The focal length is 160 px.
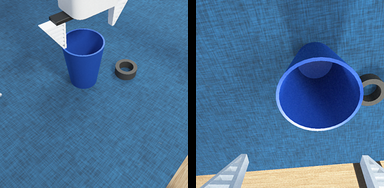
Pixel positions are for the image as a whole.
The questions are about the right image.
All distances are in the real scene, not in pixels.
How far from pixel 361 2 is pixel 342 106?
5.24 inches

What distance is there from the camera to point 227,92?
281mm

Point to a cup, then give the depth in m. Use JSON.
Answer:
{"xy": [319, 89], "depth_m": 0.222}

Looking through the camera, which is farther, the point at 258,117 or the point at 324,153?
the point at 324,153

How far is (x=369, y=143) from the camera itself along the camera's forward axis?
12.44 inches

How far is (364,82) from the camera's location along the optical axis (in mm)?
225

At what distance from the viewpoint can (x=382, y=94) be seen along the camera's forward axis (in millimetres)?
232

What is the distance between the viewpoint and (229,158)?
377 mm

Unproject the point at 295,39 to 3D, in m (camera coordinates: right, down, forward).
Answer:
(0.008, -0.077, 0.222)

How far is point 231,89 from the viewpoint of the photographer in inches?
10.92

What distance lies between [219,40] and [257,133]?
18.6 cm

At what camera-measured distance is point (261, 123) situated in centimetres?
31.2

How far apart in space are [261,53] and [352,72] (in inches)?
5.86

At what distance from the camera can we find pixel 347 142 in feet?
1.049

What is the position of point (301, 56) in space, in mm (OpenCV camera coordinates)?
(11, -36, 152)
